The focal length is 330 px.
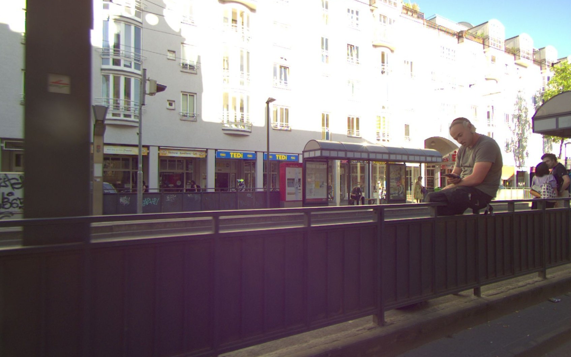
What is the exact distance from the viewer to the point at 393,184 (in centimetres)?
1751

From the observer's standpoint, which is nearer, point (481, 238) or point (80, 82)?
point (80, 82)

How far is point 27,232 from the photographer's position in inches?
320

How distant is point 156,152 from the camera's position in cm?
2116

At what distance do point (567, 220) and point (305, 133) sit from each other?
64.1ft

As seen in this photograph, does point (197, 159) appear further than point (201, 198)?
Yes

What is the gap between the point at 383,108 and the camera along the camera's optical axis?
2753 cm

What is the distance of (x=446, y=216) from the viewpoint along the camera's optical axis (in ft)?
10.4

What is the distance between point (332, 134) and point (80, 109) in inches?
938

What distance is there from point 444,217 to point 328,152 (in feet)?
35.2

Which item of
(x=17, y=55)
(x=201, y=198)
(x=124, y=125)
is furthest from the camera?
(x=124, y=125)

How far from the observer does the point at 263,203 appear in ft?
45.4

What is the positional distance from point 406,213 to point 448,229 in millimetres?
12415

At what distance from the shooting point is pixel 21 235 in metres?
8.05

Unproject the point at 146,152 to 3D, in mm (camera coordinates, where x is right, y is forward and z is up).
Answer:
(-8137, 19359, 1457)

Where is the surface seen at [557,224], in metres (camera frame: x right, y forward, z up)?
(3.68, 4.53, -0.60)

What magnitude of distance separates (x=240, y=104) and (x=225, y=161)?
4.21m

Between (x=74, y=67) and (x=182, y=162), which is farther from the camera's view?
(x=182, y=162)

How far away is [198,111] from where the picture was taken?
1966 centimetres

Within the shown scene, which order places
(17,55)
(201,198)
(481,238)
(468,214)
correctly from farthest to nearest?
(201,198)
(481,238)
(468,214)
(17,55)

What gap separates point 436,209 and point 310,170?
11.6 meters

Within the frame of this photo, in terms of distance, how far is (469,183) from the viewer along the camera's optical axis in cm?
327

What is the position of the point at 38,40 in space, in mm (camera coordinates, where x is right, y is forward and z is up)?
(-1265, 1679, 675)
